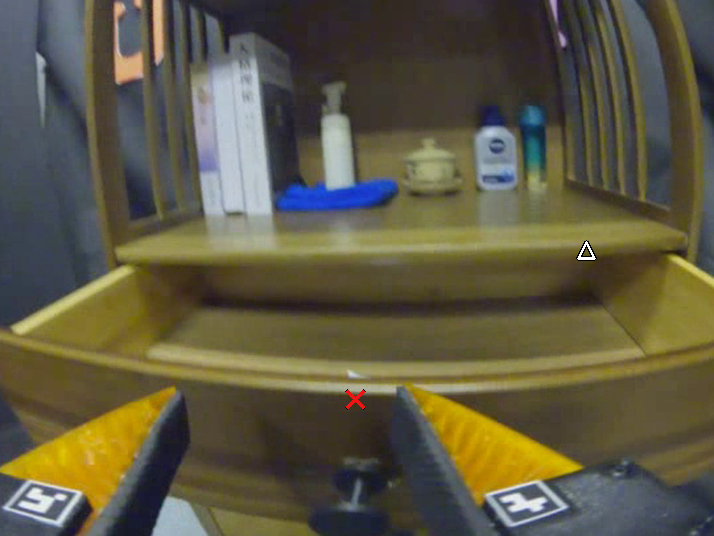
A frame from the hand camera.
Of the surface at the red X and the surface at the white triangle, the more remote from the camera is the surface at the white triangle.
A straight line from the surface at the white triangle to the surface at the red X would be 24.3 centimeters long.
